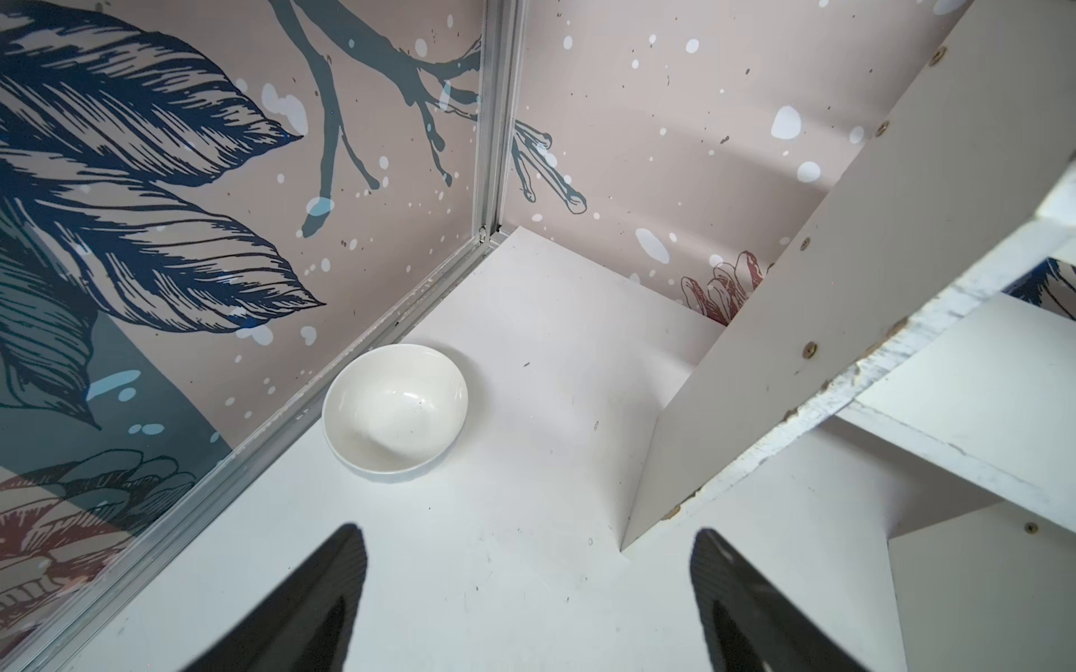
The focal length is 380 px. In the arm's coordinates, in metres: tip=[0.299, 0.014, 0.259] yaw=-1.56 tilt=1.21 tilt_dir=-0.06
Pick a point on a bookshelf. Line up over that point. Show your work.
Bookshelf: pixel (815, 326)
Going straight down, the gripper lands at: (472, 642)
Error right in the image ≈ 0.136 m
Error up in the image ≈ 0.093 m
Image right, in the arm's axes = (cos(yaw), sin(yaw)) = (cos(-1.56), sin(-1.56)) = (0.011, -1.000)
Image up, in the arm's axes = (-sin(yaw), cos(yaw)) = (1.000, 0.011)
Move = error right × image right + error up × image up = 0.136 × (0.011, -1.000) + 0.093 × (1.000, 0.011) = (0.094, -0.135) m
Target = tip + move = (0.299, 0.014) + (0.094, -0.135) = (0.393, -0.121) m
Length of the move = √(0.094² + (-0.135)²) = 0.165 m
Already lined up (within 0.02 m)? 0.165 ≥ 0.02, so no
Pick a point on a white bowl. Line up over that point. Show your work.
White bowl: pixel (396, 407)
Going straight down, the gripper lands at: (472, 642)
Error right in the image ≈ -0.092 m
Error up in the image ≈ 0.168 m
Image right, in the arm's axes = (cos(yaw), sin(yaw)) = (cos(-1.56), sin(-1.56)) = (0.011, -1.000)
Image up, in the arm's axes = (-sin(yaw), cos(yaw)) = (1.000, 0.011)
Move = error right × image right + error up × image up = -0.092 × (0.011, -1.000) + 0.168 × (1.000, 0.011) = (0.167, 0.094) m
Target = tip + move = (0.299, 0.014) + (0.167, 0.094) = (0.466, 0.108) m
Length of the move = √(0.167² + 0.094²) = 0.192 m
Already lined up (within 0.02 m)? 0.192 ≥ 0.02, so no
